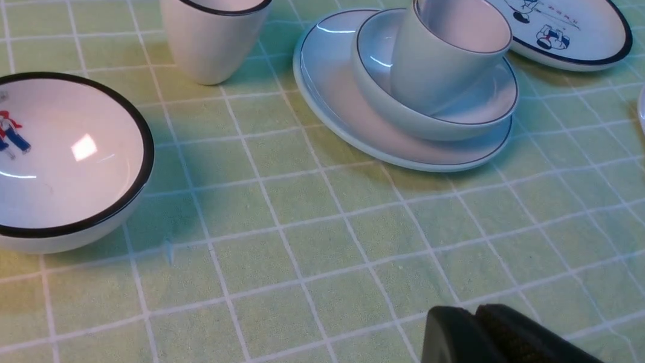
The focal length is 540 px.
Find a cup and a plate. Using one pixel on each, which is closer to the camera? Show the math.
Cup: pixel (215, 13), depth ≈ 34.9 cm
Plate: pixel (325, 81), depth ≈ 44.3 cm
Compare the depths: 34.9 < 44.3
Closer: cup
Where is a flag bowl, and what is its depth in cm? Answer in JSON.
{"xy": [38, 149], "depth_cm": 33.7}
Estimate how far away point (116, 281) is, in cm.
31.5
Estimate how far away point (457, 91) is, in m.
0.400
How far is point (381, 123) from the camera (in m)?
0.425
